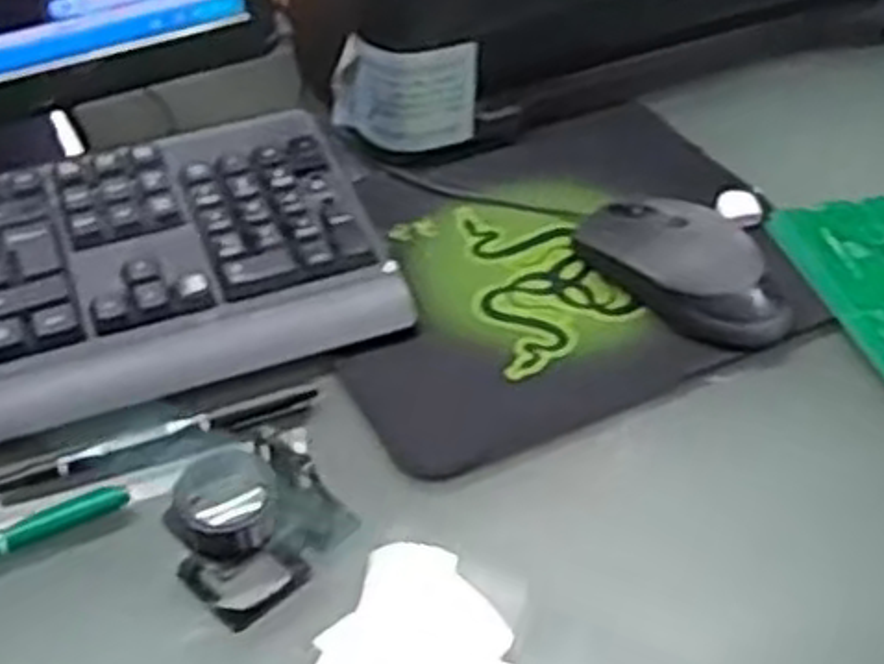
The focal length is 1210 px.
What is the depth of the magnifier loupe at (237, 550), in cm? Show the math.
Endpoints: (203, 456), (261, 617)
Actual size ≈ 6.5 cm
Size in the image = sqrt((261 - 203)^2 + (617 - 456)^2) = 171 px
Depth = focal length * actual size / size in the image = 1210 * 6.5 / 171 = 46.0 cm
